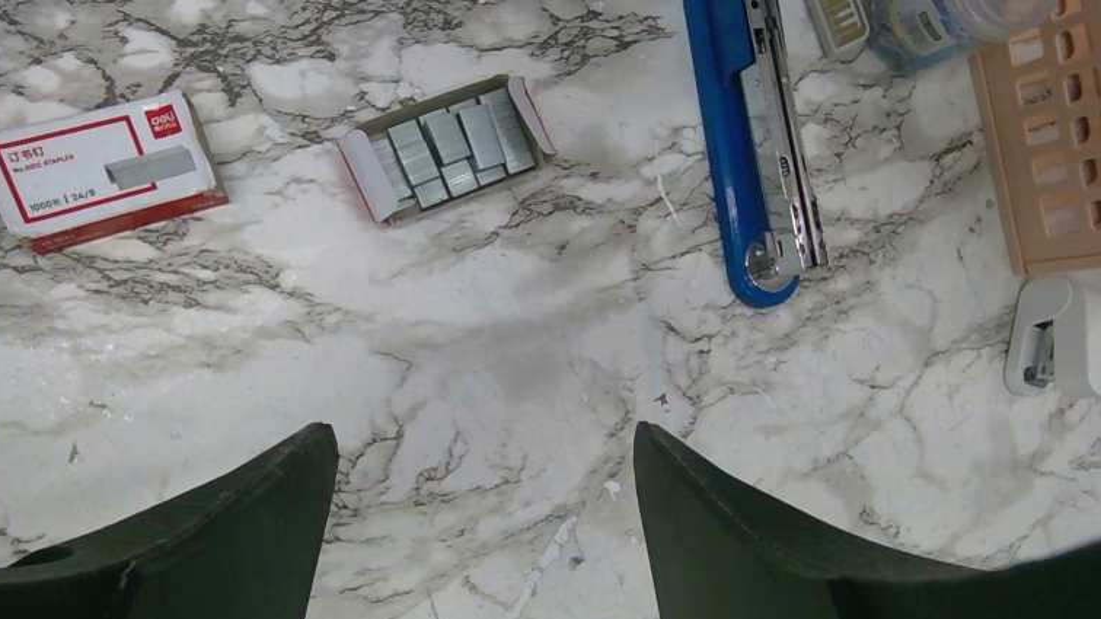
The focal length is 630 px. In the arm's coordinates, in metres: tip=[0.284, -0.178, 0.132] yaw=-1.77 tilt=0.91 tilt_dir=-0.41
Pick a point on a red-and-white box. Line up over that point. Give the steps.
Red-and-white box: at (107, 171)
Going straight down, the gripper lands at: (419, 405)
Gap right in the picture: about -0.111 m
Gap up in the picture: about 0.085 m
Picture right, in the arm's axes = (cos(yaw), sin(yaw)) = (cos(-1.77), sin(-1.77)) = (-0.198, -0.980)
Picture up, in the arm's axes = (-sin(yaw), cos(yaw)) = (0.980, -0.198)
Move = gap right * picture right + gap up * picture up = -0.111 * (-0.198, -0.980) + 0.085 * (0.980, -0.198) = (0.105, 0.092) m
Goal = tip + move = (0.284, -0.178) + (0.105, 0.092) = (0.389, -0.086) m
Length of the move = sqrt(0.105^2 + 0.092^2) = 0.140 m
Lined up before moving (within 0.02 m)? 0.140 >= 0.02, so no
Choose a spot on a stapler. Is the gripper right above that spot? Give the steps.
Stapler: at (772, 241)
Going straight down, the gripper lands at: (419, 405)
Gap right in the picture: about 0.159 m
Gap up in the picture: about 0.075 m
Picture right, in the arm's axes = (cos(yaw), sin(yaw)) = (cos(-1.77), sin(-1.77)) = (-0.198, -0.980)
Picture up, in the arm's axes = (-sin(yaw), cos(yaw)) = (0.980, -0.198)
Move = gap right * picture right + gap up * picture up = 0.159 * (-0.198, -0.980) + 0.075 * (0.980, -0.198) = (0.042, -0.171) m
Goal = tip + move = (0.284, -0.178) + (0.042, -0.171) = (0.326, -0.349) m
Length of the move = sqrt(0.042^2 + (-0.171)^2) = 0.176 m
Lined up (within 0.02 m)? 0.176 >= 0.02, so no
